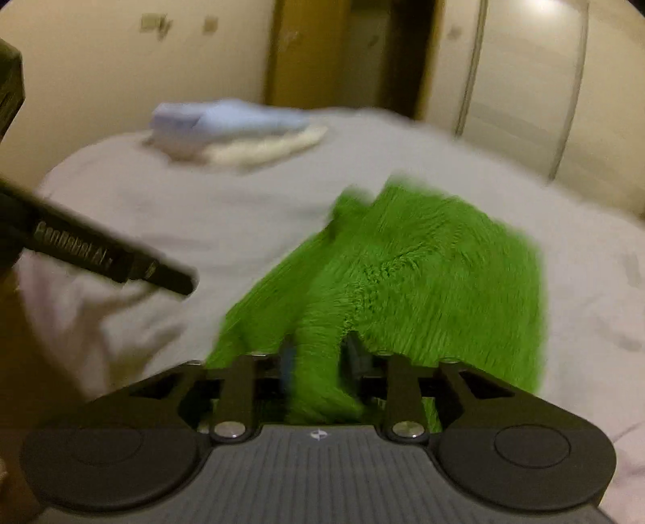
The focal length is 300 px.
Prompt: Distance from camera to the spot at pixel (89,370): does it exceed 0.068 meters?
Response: Yes

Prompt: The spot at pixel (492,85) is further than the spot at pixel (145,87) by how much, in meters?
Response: About 0.392 meters

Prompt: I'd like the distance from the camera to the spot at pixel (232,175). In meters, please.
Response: About 0.478 meters

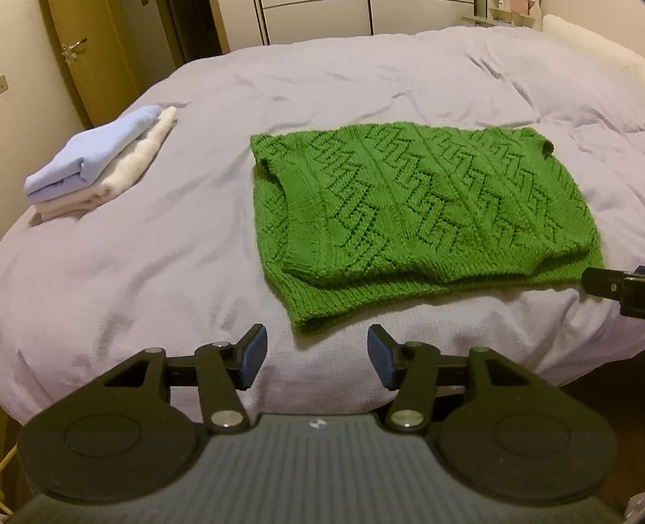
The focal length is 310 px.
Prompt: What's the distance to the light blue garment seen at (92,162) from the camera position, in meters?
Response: About 0.354 meters

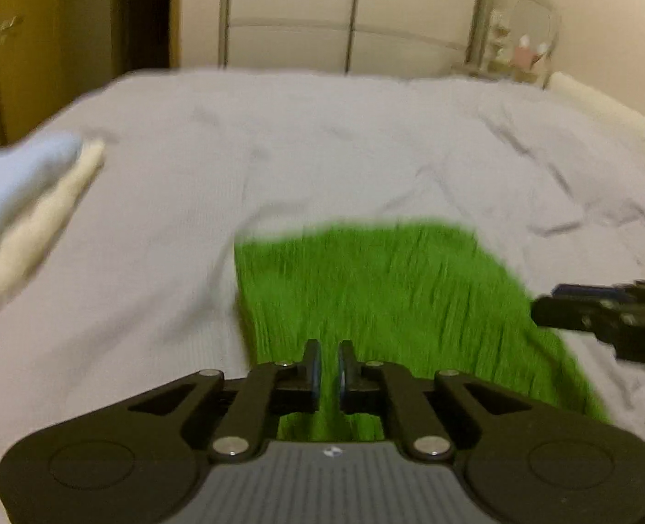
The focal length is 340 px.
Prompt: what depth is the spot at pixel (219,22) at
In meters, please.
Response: About 1.570 meters

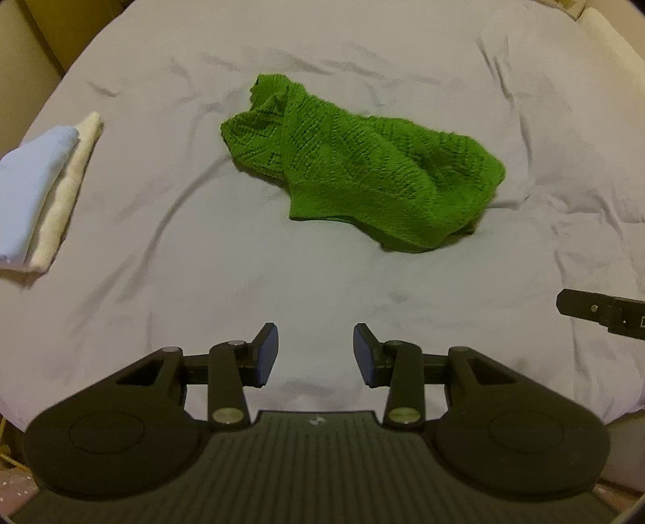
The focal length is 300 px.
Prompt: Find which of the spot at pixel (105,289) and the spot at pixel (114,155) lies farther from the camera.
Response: The spot at pixel (114,155)

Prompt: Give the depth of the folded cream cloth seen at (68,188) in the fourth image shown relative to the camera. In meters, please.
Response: About 0.387 meters

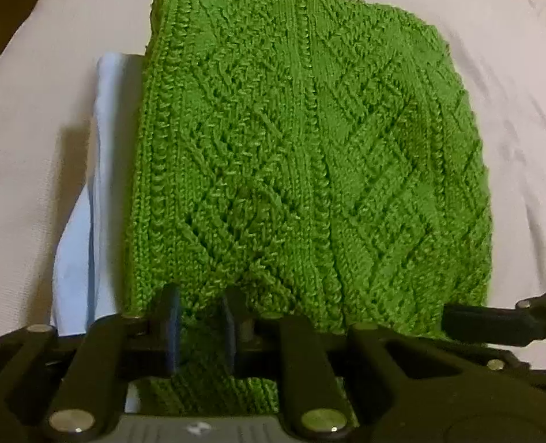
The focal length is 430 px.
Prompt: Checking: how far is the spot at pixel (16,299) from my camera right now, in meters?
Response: About 0.218 meters

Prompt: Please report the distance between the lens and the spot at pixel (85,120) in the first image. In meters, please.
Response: About 0.968 meters

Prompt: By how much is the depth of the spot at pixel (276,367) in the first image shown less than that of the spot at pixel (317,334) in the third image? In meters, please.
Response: 0.092 meters

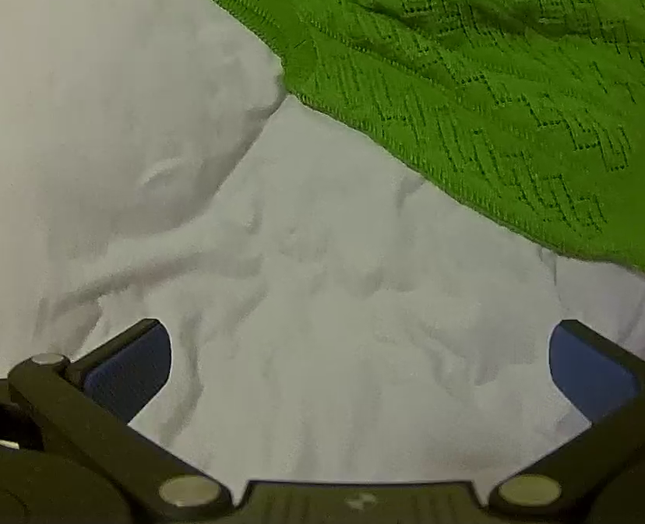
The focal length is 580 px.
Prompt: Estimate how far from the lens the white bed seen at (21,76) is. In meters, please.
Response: About 0.471 meters

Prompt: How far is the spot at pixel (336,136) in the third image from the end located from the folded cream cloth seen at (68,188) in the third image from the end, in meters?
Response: About 0.471 meters

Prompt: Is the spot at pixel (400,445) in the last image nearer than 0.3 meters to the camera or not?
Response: No

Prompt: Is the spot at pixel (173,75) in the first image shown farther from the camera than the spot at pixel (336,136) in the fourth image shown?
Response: Yes

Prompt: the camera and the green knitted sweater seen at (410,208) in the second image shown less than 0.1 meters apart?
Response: No

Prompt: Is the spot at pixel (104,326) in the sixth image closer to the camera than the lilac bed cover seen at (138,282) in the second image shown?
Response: No

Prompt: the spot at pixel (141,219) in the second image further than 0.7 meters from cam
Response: No

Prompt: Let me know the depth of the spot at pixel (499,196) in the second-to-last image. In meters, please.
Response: About 0.471 meters

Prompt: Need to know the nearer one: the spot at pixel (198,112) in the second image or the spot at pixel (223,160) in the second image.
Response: The spot at pixel (223,160) in the second image

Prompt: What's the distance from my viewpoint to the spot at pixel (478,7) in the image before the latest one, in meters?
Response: About 0.772 meters

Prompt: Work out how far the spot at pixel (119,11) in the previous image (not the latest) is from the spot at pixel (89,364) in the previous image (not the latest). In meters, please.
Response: About 0.372 meters

